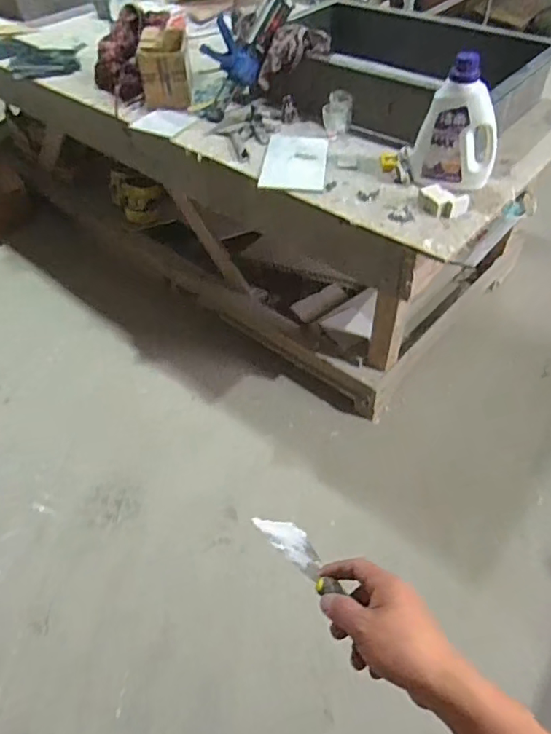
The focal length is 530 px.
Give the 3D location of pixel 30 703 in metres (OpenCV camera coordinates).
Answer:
(-0.589, 0.812, 1.266)

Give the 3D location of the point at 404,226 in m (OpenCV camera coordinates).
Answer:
(0.300, -0.327, 1.217)

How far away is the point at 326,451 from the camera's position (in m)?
1.777

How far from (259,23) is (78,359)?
4.198 feet

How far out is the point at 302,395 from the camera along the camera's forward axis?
72.49 inches

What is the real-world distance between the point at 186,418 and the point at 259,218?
754 millimetres

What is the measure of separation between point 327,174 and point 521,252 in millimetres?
1324

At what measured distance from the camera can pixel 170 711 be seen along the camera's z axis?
1.280 metres

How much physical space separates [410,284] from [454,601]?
91.0 cm

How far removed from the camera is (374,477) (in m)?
1.738

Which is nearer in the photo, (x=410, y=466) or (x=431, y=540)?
(x=431, y=540)

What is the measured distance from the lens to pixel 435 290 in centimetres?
219.3

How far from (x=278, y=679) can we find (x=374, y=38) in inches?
81.52

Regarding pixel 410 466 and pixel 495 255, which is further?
pixel 495 255

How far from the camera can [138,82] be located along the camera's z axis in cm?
168.1

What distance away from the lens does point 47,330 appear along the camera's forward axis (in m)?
2.078

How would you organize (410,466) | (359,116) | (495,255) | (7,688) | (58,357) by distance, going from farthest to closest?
(495,255) > (58,357) > (410,466) > (359,116) > (7,688)

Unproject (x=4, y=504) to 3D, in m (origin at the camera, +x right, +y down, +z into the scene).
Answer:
(-0.823, 0.419, 1.593)

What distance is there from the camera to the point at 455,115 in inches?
45.74

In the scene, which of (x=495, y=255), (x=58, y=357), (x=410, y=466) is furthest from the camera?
(x=495, y=255)

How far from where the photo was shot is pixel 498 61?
59.65 inches

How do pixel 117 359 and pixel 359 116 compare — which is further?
pixel 117 359

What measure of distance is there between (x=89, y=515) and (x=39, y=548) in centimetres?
15.8
